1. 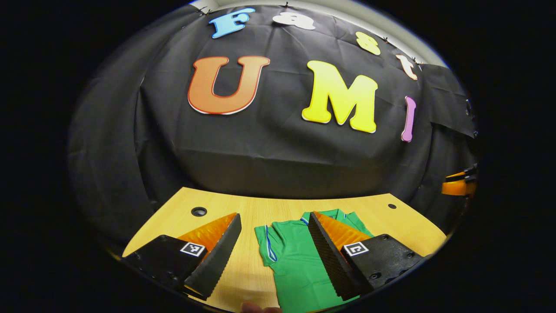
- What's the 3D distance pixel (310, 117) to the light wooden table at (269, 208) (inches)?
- 15.2 inches
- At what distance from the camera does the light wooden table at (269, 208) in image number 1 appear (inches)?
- 17.7 inches
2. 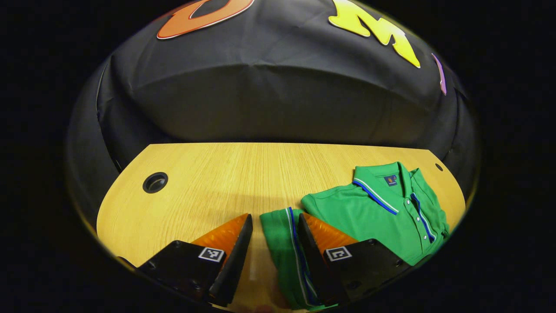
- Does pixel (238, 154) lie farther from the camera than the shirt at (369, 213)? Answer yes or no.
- yes
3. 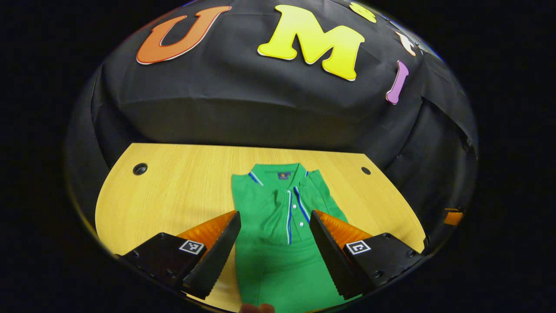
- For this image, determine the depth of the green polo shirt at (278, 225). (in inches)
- 9.1 inches
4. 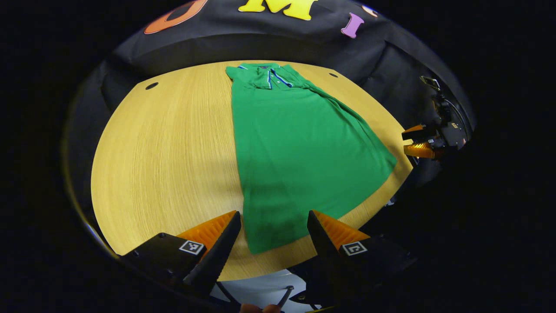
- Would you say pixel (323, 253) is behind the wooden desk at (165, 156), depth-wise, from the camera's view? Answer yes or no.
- no
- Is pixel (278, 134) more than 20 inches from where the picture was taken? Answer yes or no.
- no
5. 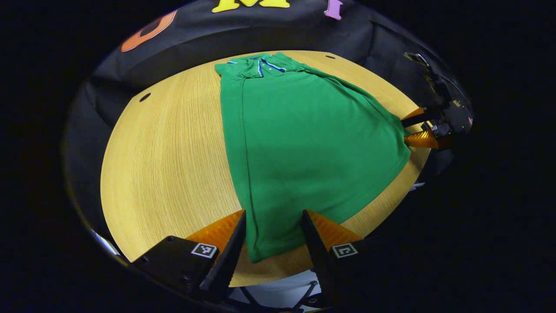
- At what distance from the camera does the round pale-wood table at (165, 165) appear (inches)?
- 6.3 inches
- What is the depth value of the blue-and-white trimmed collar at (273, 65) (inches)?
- 11.7 inches
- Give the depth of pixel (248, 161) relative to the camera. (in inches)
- 6.5 inches
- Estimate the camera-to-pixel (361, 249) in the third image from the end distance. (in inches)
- 2.3 inches
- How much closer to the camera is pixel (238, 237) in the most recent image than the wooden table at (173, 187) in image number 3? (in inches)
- 6.4 inches
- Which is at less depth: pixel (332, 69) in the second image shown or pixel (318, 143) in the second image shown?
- pixel (332, 69) in the second image shown
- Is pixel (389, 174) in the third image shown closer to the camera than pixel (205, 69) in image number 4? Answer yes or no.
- no
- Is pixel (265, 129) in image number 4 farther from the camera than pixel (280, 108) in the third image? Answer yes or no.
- no
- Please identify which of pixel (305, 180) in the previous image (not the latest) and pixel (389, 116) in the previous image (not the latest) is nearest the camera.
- pixel (305, 180) in the previous image (not the latest)
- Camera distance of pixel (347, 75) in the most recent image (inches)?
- 12.7 inches
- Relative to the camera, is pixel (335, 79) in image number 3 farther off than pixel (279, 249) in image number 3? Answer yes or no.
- yes
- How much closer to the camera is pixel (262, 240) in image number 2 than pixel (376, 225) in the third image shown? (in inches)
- 5.3 inches
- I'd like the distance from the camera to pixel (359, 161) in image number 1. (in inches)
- 20.1 inches
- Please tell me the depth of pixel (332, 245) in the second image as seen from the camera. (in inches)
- 3.0 inches
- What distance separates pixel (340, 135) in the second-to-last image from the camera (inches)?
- 10.3 inches
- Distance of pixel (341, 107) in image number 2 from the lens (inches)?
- 9.7 inches
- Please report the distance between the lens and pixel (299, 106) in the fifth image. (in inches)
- 8.3 inches
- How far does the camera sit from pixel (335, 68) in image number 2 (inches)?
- 7.5 inches
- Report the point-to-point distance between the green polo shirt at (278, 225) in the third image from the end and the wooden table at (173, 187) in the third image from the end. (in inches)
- 10.2 inches
